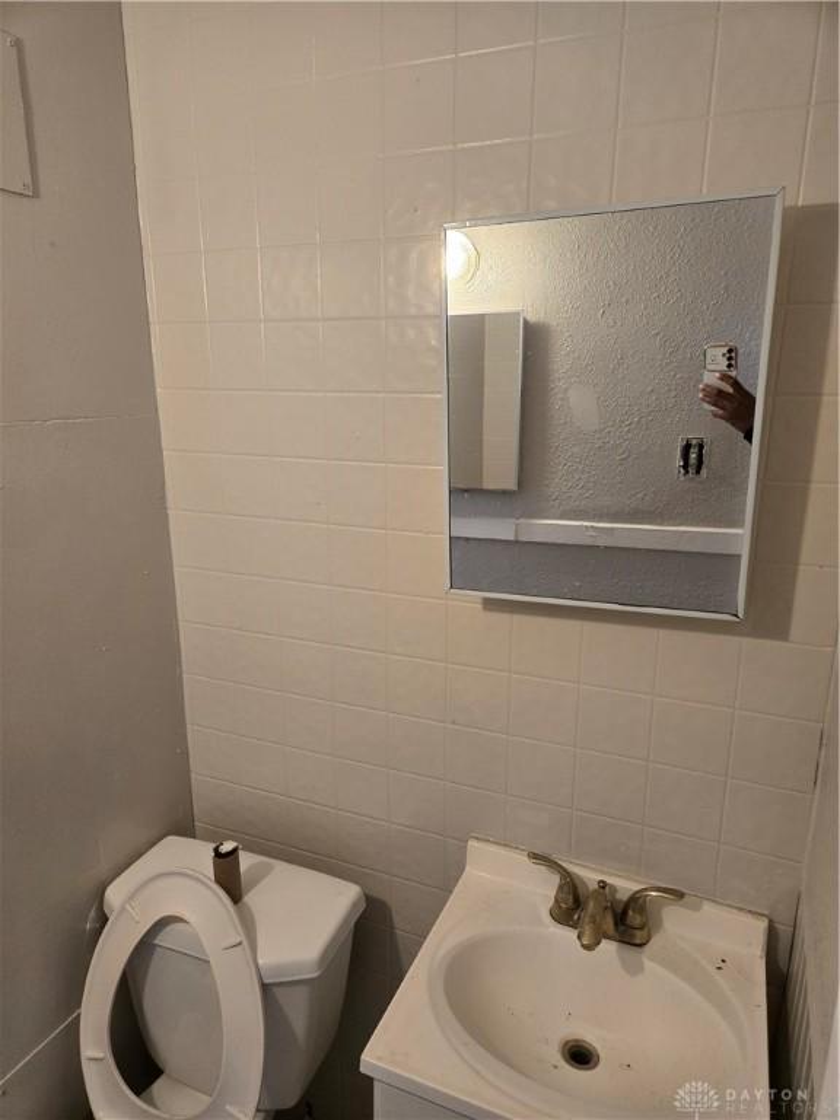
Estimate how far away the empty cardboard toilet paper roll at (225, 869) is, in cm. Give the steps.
Edges: (230, 841), (234, 904)
Actual size: about 10.7 cm
Size in pixels = sqrt((234 - 230)^2 + (904 - 841)^2) = 63 px
Focal length: about 700 px
Depth = focal length * actual size / size in pixels = 700 * 10.7 / 63 = 118.9 cm
